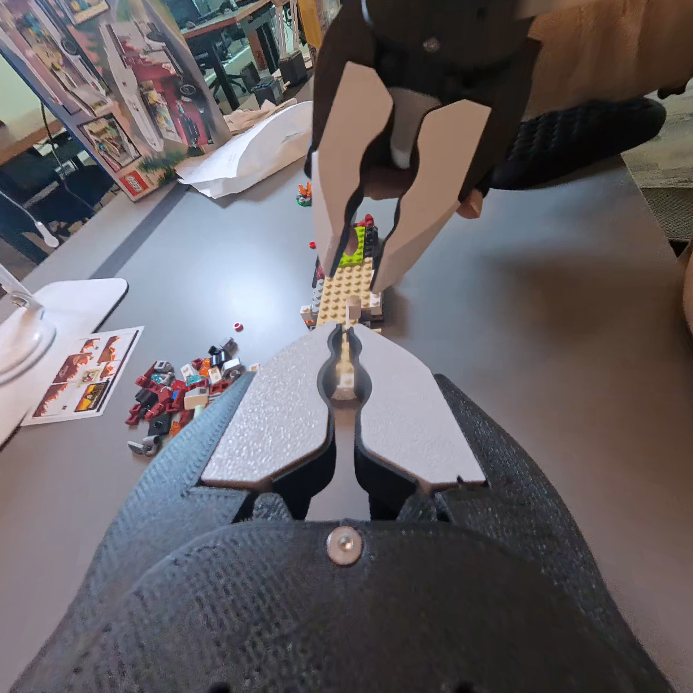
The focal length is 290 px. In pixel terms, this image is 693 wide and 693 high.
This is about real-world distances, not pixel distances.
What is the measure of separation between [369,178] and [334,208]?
0.062m

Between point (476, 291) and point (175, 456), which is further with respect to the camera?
point (476, 291)

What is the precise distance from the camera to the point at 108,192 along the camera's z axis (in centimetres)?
195.9

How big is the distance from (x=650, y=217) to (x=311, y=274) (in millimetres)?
278

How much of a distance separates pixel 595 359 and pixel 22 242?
2261mm

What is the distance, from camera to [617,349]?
0.176 m

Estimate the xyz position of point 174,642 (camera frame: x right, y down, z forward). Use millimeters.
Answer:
(-23, 40, 40)

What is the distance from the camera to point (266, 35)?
3054mm

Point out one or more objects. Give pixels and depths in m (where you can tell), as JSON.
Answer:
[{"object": "set box", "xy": [112, 94], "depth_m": 0.430}, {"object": "lime green plate", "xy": [356, 247]}, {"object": "white paper bag", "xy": [255, 157], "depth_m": 0.400}, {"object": "instruction sheet", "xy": [86, 375], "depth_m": 0.279}, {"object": "grey table", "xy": [525, 337], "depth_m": 0.195}, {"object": "long tan brick build", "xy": [347, 296]}]

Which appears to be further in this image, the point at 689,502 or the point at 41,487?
the point at 41,487

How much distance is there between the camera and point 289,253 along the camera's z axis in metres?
0.316

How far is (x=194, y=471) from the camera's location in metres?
0.065

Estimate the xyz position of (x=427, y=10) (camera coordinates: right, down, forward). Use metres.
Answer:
(0.034, -0.142, 0.123)

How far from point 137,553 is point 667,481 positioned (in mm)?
208

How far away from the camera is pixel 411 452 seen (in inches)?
2.77

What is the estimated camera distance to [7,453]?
24.6 cm

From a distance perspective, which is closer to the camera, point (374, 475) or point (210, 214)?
point (374, 475)

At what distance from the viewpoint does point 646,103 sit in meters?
0.278
